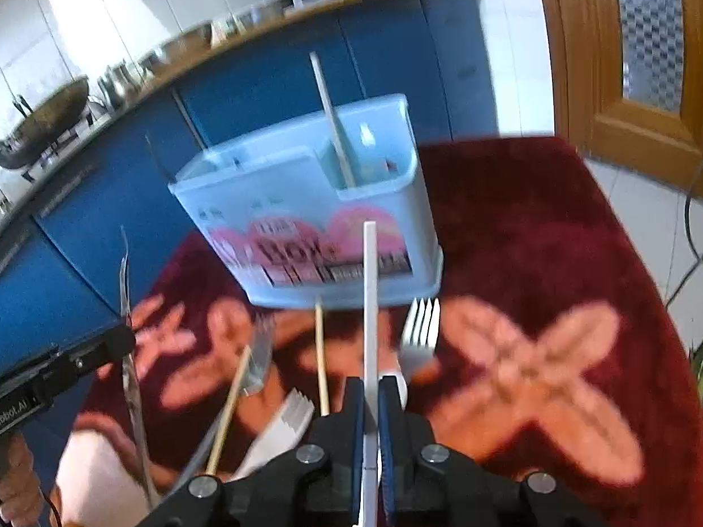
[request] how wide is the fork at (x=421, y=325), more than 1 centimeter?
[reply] yes
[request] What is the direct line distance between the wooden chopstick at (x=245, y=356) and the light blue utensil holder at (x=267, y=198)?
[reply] ~13.5 centimeters
